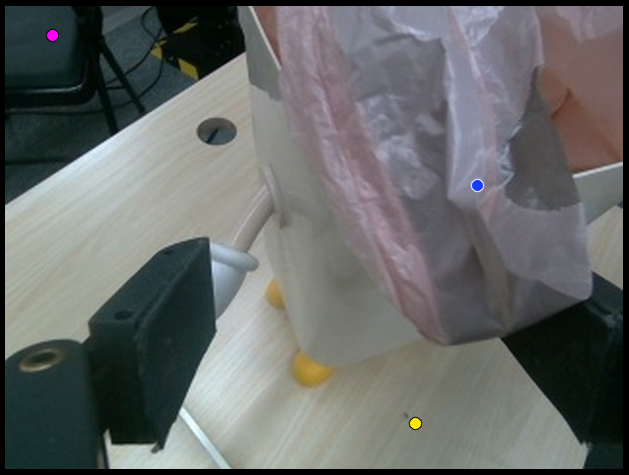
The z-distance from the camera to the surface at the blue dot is 6.5 cm.
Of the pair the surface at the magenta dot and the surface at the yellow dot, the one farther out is the surface at the magenta dot.
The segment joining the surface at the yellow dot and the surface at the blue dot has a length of 35.9 cm.
